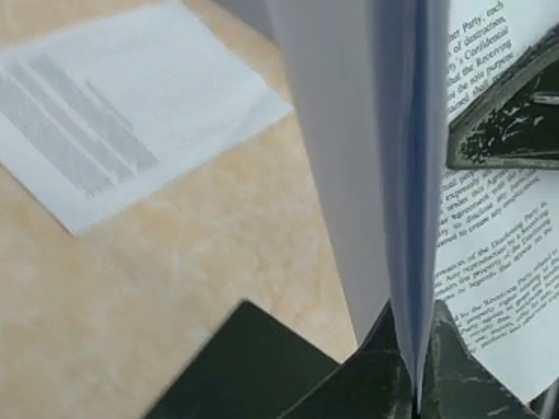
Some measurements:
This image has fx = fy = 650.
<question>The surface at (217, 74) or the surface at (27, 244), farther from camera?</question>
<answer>The surface at (217, 74) sits farther back.</answer>
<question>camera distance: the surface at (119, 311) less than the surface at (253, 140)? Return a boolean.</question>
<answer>true</answer>
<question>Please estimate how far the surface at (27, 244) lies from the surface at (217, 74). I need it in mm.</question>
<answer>Close to 296 mm.</answer>
